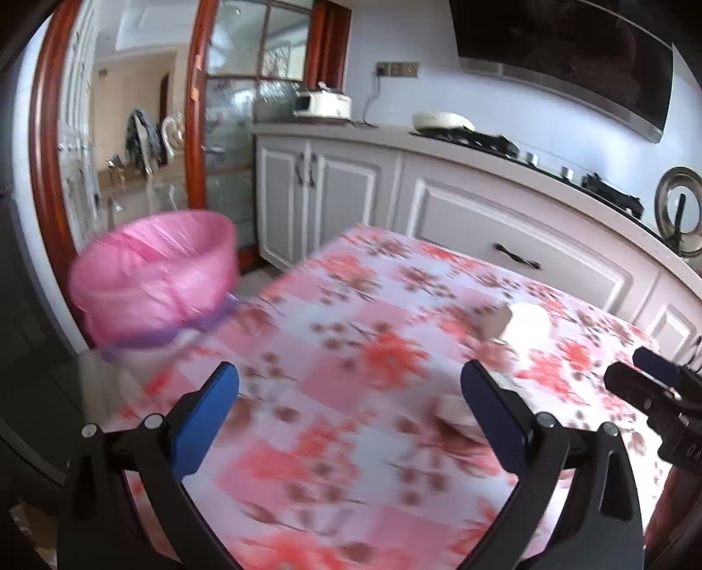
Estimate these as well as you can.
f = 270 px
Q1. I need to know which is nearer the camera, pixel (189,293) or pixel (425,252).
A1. pixel (189,293)

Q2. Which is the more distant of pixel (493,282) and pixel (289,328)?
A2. pixel (493,282)

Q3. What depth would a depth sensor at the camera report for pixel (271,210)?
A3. approx. 116.9 centimeters

